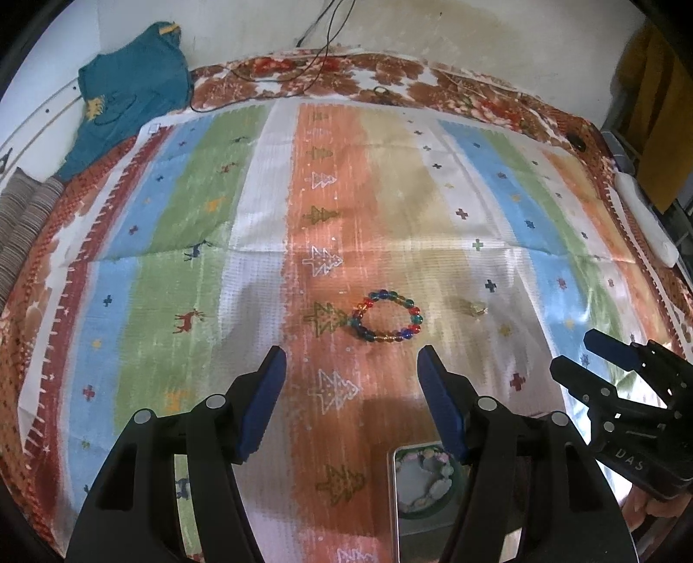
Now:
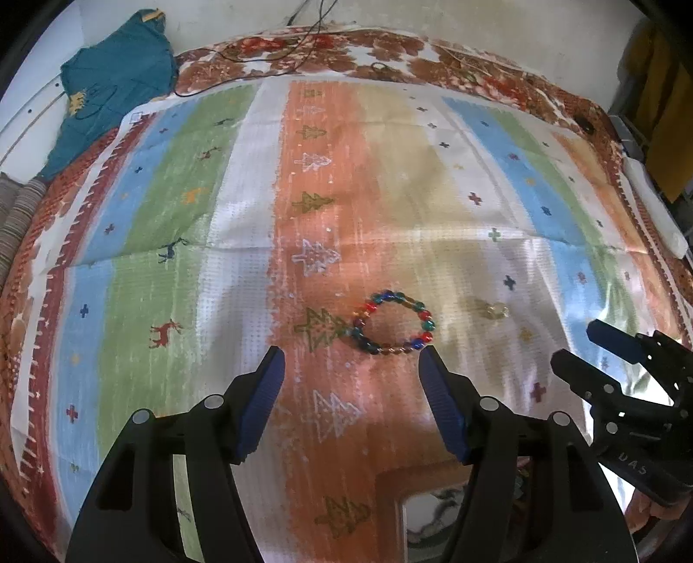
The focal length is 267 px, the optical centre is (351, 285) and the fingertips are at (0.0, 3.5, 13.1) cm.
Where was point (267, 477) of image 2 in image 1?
[276, 443]
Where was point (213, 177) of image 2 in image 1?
[232, 189]
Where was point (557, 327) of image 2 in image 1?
[535, 325]
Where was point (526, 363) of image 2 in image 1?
[505, 355]
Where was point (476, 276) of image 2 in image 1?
[460, 280]
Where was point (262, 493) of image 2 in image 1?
[270, 458]
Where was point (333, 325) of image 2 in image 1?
[336, 317]
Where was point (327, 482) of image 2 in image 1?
[328, 450]
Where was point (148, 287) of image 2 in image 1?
[173, 282]
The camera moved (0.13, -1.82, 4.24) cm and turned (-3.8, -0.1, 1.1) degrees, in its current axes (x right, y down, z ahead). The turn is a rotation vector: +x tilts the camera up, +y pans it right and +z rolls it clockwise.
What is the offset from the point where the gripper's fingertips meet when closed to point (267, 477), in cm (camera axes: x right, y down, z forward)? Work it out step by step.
In image 1: (276, 443)
Lens distortion: too large to triangulate
Depth by eye ≈ 14.3 cm
Right of the camera ≈ -5.8 cm
Down from the camera ≈ 13.4 cm
From the fingertips = (right, down, depth) - fingertips = (-5.8, 13.4, 14.3) - (0.0, 3.5, 13.1) = (-5.8, 9.9, 1.2) cm
Between the fingers? no
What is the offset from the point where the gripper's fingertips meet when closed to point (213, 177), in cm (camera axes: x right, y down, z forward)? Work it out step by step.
In image 1: (232, 189)
Lens distortion: too large to triangulate
Depth by eye ≈ 26.7 cm
Right of the camera ≈ -16.4 cm
Down from the camera ≈ -12.9 cm
From the fingertips = (right, down, depth) - fingertips = (-16.4, -12.9, 26.7) - (0.0, 3.5, 13.1) = (-16.4, -16.4, 13.6) cm
Between the fingers? no
